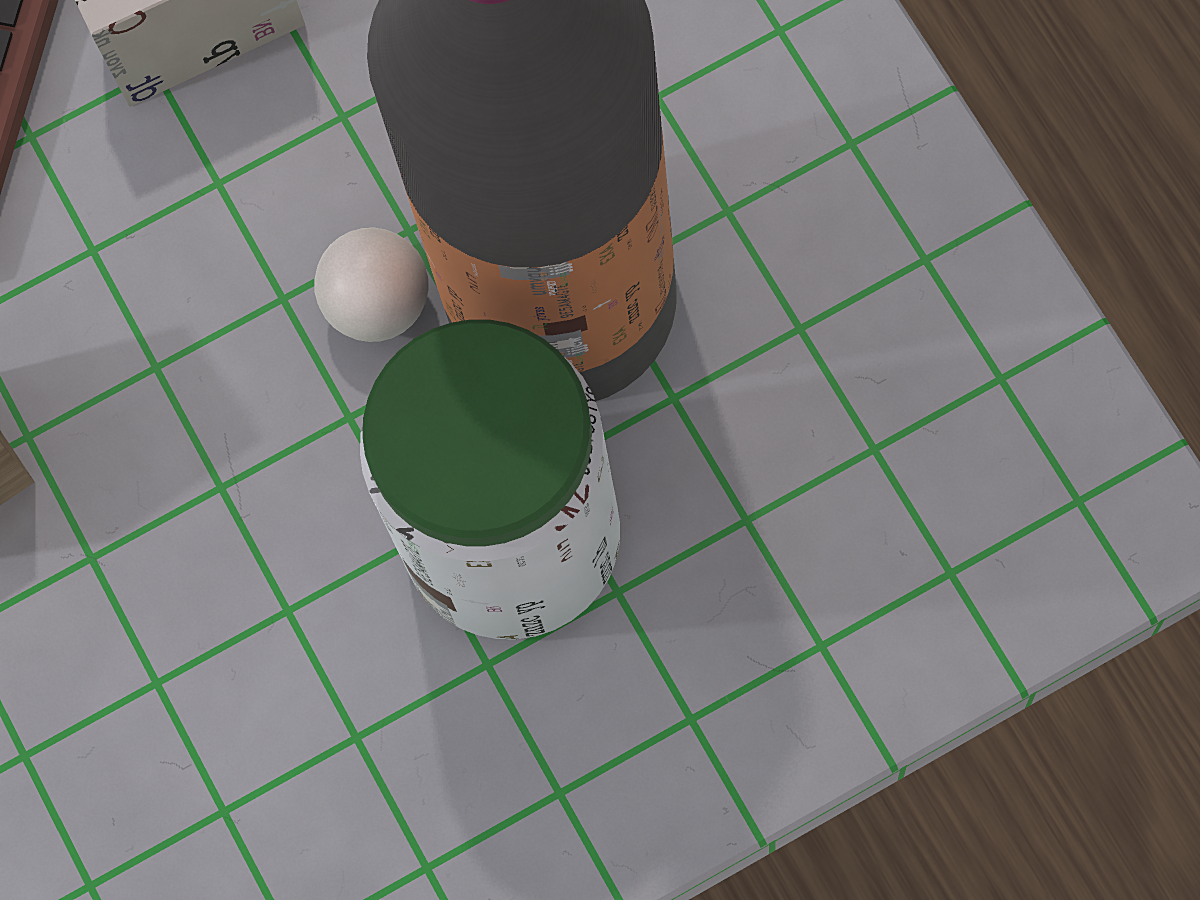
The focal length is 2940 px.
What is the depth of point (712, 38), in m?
1.150
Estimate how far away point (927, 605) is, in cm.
108.1
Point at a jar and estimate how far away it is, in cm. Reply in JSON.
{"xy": [492, 477], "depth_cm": 95.5}
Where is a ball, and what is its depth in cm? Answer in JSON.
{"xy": [371, 284], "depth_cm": 108.5}
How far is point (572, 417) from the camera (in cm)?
95.9
